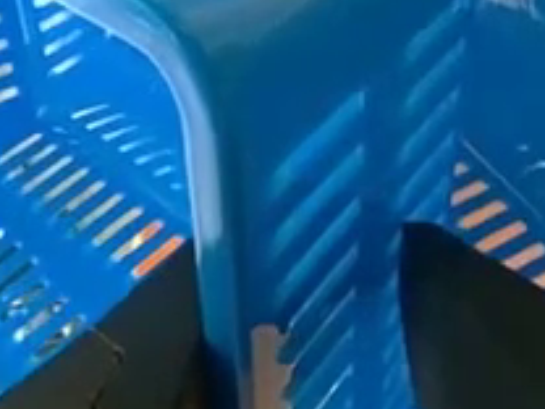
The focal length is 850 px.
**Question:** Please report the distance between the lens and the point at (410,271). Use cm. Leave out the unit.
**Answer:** 10.2

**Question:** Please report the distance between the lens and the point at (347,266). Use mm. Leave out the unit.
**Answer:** 93

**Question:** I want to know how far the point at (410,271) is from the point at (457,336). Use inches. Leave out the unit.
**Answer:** 0.6

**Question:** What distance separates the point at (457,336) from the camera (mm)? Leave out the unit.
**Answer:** 88

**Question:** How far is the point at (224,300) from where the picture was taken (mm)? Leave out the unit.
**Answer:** 74

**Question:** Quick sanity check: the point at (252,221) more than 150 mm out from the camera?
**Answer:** no

